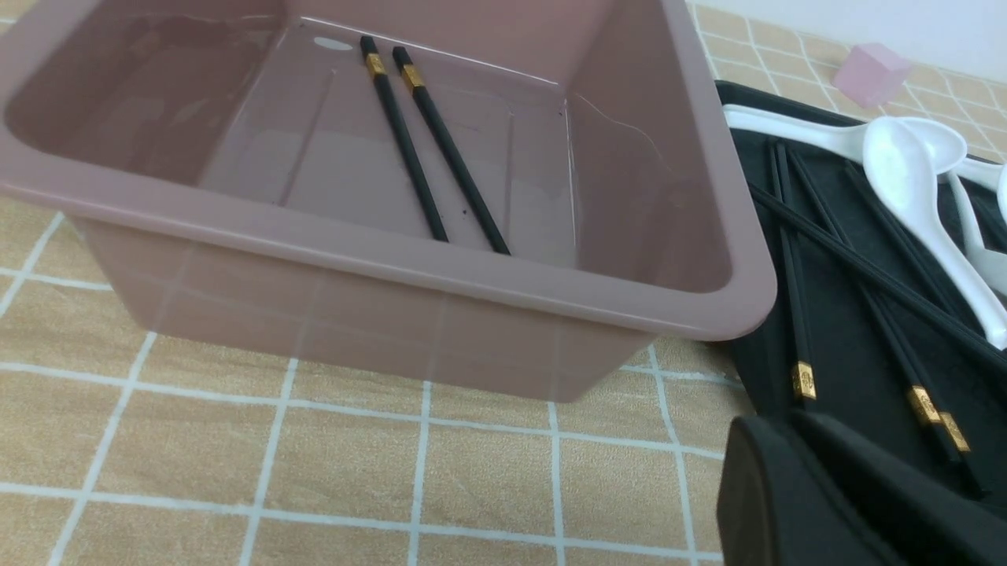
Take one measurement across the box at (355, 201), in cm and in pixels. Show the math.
Physical span ≈ 21.0 cm
Edge pixels: (24, 201), (751, 201)
Span in the image = 751 − 24 = 727 px
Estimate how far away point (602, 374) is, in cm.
24.4
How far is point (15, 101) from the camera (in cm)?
17.6
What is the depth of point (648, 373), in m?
0.301
